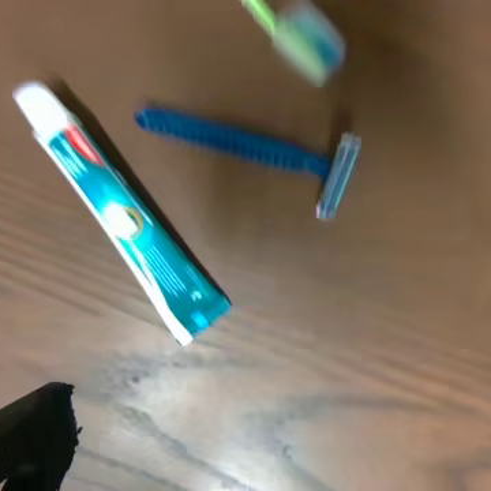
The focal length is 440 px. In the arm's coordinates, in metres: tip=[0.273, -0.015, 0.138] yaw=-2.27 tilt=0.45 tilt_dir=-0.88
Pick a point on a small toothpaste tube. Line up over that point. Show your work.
Small toothpaste tube: at (190, 302)
Spot straight below the gripper: (252, 302)
Gap right in the image ≈ -0.033 m
Gap up in the image ≈ 0.001 m
Image right, in the arm's axes = (cos(yaw), sin(yaw)) = (cos(-2.27), sin(-2.27)) = (-0.644, -0.765)
Image up, in the arm's axes = (-sin(yaw), cos(yaw)) = (0.765, -0.644)
Move = gap right × image right + gap up × image up = -0.033 × (-0.644, -0.765) + 0.001 × (0.765, -0.644) = (0.022, 0.025) m
Goal = tip + move = (0.273, -0.015) + (0.022, 0.025) = (0.295, 0.010) m
Distance to move = √(0.022² + 0.025²) = 0.033 m
Lined up to begin with (within 0.02 m)? 0.033 ≥ 0.02, so no
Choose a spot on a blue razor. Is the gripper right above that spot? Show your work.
Blue razor: at (254, 147)
Spot straight below the gripper: (252, 302)
Gap right in the image ≈ 0.000 m
Gap up in the image ≈ 0.084 m
Image right, in the arm's axes = (cos(yaw), sin(yaw)) = (cos(-2.27), sin(-2.27)) = (-0.644, -0.765)
Image up, in the arm's axes = (-sin(yaw), cos(yaw)) = (0.765, -0.644)
Move = gap right × image right + gap up × image up = 0.000 × (-0.644, -0.765) + 0.084 × (0.765, -0.644) = (0.064, -0.054) m
Goal = tip + move = (0.273, -0.015) + (0.064, -0.054) = (0.337, -0.069) m
Distance to move = √(0.064² + (-0.054)²) = 0.084 m
Lined up (within 0.02 m)? 0.084 ≥ 0.02, so no
